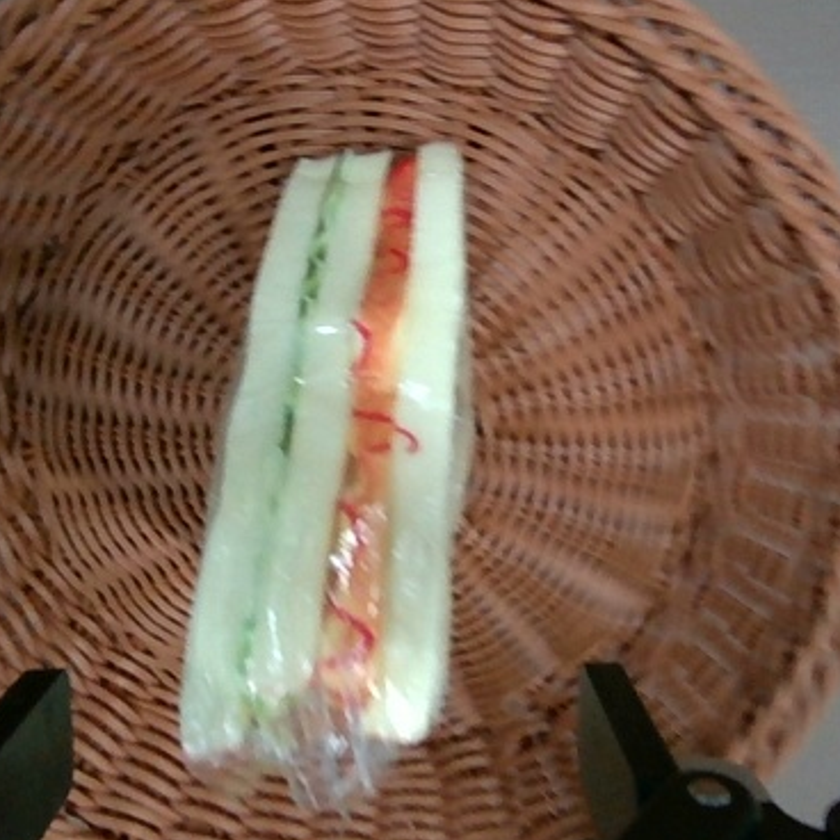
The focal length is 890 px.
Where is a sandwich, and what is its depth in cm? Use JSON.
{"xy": [343, 462], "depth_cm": 18.4}
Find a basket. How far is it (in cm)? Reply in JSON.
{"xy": [699, 206], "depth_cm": 24.1}
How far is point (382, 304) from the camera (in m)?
0.205
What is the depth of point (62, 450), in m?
0.276
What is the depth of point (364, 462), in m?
0.184
